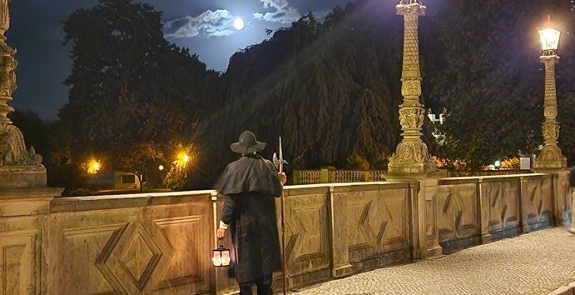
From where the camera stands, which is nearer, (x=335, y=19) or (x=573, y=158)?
(x=573, y=158)

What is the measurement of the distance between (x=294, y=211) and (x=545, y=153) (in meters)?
12.7

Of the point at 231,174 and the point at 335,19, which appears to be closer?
the point at 231,174

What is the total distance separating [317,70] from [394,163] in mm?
21571

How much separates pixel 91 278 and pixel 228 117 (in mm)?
28212

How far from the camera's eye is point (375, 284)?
30.2 feet

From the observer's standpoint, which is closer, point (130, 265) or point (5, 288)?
point (5, 288)

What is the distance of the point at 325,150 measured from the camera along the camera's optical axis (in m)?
33.2

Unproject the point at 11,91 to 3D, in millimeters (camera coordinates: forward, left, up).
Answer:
(6020, 2502, 509)

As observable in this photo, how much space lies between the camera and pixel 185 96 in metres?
49.3

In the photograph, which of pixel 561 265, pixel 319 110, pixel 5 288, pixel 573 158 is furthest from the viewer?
pixel 319 110

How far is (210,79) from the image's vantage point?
124ft

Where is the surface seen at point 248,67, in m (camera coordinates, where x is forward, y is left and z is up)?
(35.31, 2.08, 4.27)

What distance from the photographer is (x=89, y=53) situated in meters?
47.3

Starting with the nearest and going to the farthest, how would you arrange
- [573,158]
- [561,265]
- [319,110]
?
[561,265]
[573,158]
[319,110]

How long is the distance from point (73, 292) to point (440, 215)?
808 centimetres

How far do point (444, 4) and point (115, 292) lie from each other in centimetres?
2547

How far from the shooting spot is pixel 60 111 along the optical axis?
159 feet

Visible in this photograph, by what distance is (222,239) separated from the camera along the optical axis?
22.7 ft

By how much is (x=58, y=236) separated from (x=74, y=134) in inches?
1707

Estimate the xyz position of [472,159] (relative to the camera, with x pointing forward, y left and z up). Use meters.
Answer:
(29.72, -8.26, -0.54)

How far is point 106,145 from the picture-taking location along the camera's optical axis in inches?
1869

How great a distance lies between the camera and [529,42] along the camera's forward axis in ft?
87.0
